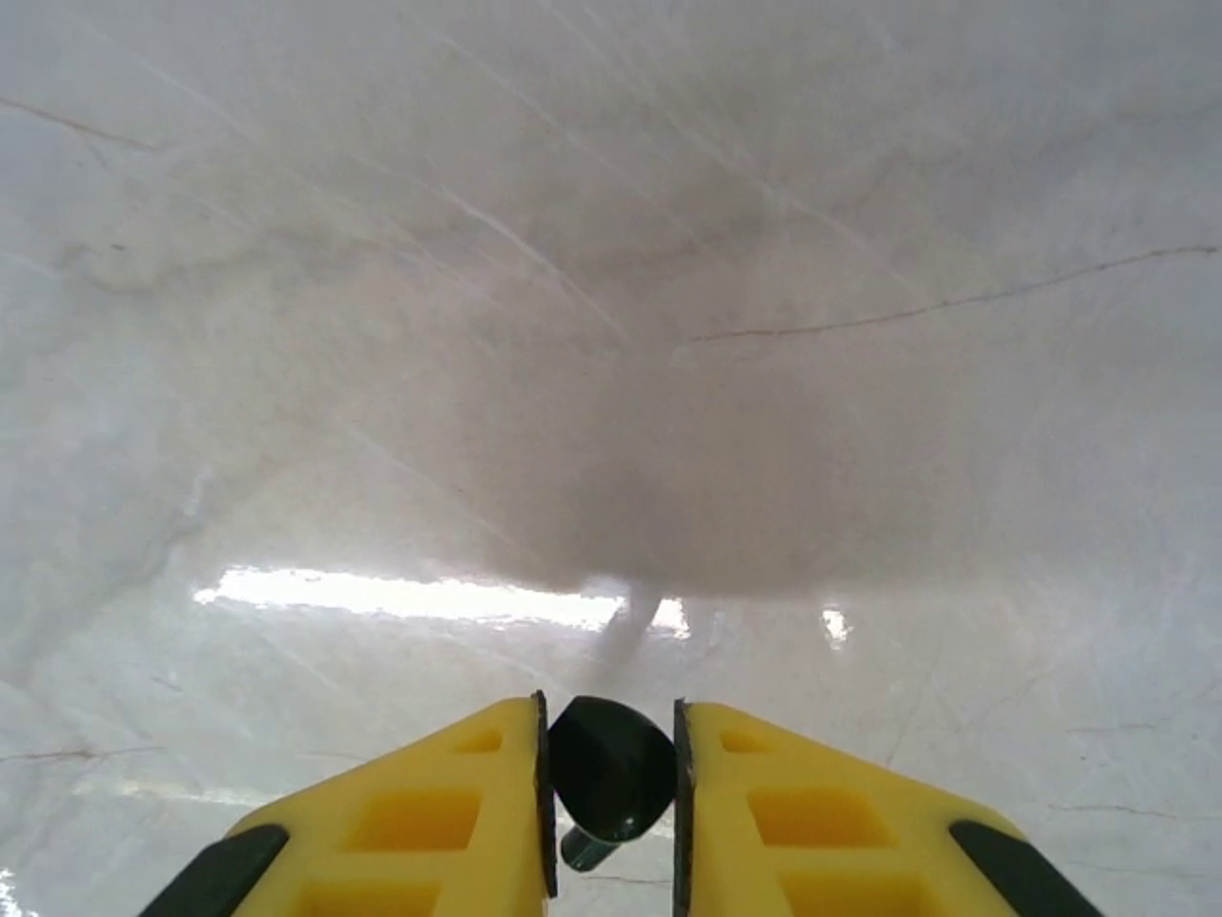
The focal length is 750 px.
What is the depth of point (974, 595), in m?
0.107
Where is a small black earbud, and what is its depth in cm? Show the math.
Location: (611, 770)
Endpoints: (612, 702), (612, 851)
Size in pixels = 851 - 702 = 149 px
Real size ≈ 1.8 cm
Distance = focal length * real size / size in pixels = 750 * 1.8 / 149 = 9.1 cm
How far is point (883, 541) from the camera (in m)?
0.105
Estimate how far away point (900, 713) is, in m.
0.116
